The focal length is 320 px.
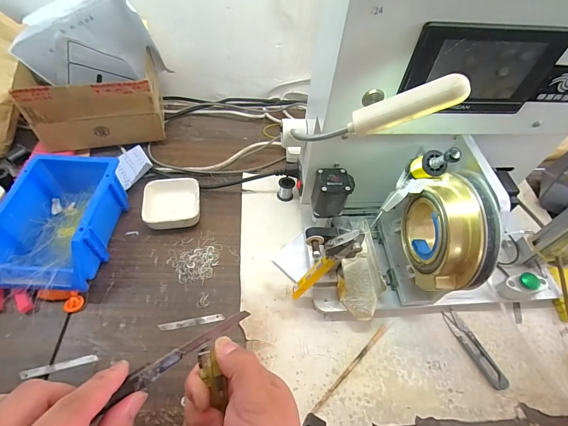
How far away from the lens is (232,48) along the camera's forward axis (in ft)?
1.985

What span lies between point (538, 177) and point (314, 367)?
541mm

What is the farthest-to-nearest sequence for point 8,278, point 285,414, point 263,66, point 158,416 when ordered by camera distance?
point 263,66
point 8,278
point 158,416
point 285,414

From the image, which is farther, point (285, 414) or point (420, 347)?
point (420, 347)

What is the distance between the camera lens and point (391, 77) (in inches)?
12.16

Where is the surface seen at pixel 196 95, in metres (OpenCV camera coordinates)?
(-0.180, -0.241, 0.662)

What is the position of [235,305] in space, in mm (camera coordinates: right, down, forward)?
(-65, 124, 431)

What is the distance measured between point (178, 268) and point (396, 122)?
347 millimetres

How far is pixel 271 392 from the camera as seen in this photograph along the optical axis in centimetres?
23.3

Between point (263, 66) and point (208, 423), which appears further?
point (263, 66)

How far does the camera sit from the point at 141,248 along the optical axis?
47.6 centimetres

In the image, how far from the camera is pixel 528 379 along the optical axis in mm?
403

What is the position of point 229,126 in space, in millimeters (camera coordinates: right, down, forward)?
(-110, -174, 651)

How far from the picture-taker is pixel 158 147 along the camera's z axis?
1.959 ft

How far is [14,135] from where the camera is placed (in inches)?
22.35

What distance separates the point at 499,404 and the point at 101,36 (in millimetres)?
753

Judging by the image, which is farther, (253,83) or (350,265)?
(253,83)

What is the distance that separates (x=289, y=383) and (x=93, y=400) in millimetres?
242

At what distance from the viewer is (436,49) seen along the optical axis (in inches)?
11.04

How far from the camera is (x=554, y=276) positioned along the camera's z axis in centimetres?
46.8

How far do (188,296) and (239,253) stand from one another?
3.61 inches

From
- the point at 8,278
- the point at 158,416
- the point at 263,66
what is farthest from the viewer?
the point at 263,66

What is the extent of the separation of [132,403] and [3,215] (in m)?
0.352
